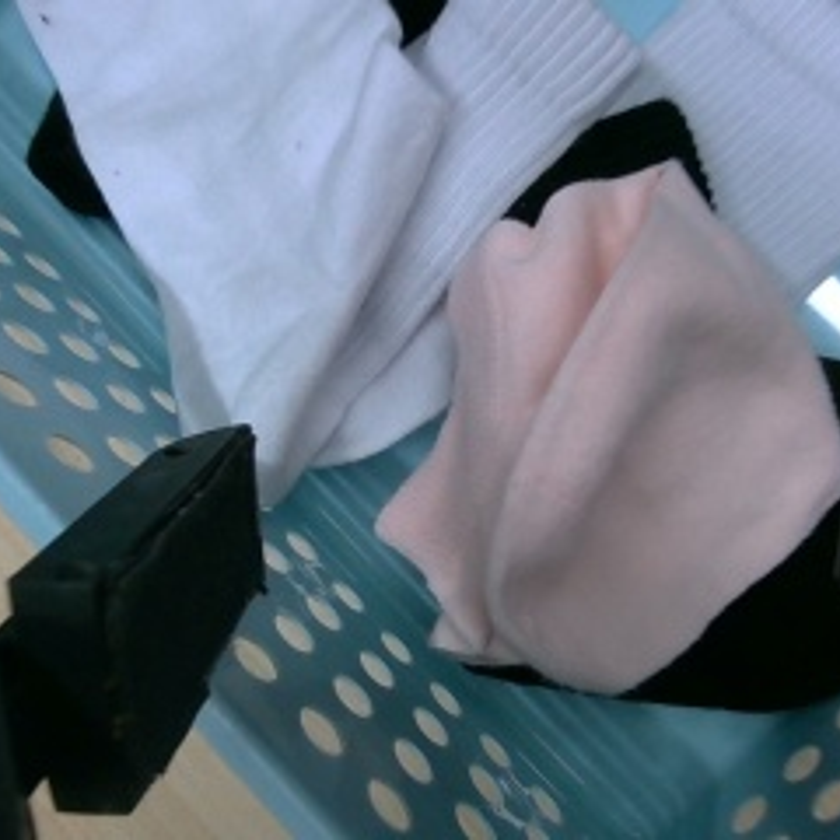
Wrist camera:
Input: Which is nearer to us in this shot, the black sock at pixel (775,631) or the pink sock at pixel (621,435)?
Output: the pink sock
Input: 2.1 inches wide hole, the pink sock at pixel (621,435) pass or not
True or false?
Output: false
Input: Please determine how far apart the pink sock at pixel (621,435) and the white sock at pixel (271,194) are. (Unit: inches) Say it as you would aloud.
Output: four inches
